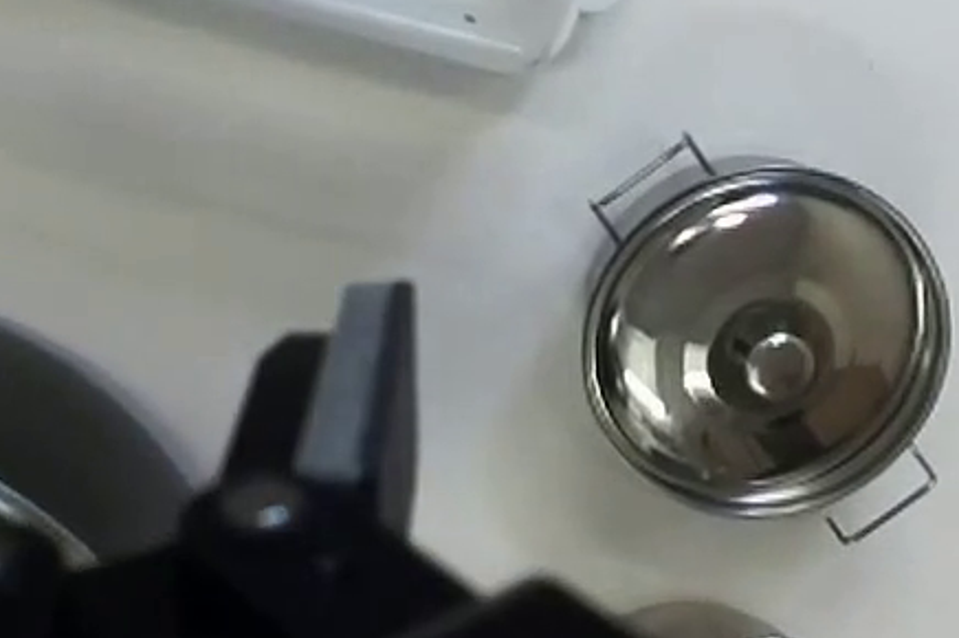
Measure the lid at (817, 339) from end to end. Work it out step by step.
True size ≈ 9.8 cm
Edge pixels: (583, 339), (946, 339)
Size in pixels = 946 - 583 = 363 px
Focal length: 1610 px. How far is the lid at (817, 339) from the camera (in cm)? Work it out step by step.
Depth = focal length · true size / size in pixels = 1610 · 9.8 / 363 = 43.5 cm
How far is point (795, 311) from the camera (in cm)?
43.7
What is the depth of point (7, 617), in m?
0.10
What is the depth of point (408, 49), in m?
0.44
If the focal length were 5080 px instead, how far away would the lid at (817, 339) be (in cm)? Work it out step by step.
Depth = focal length · true size / size in pixels = 5080 · 9.8 / 363 = 137.1 cm
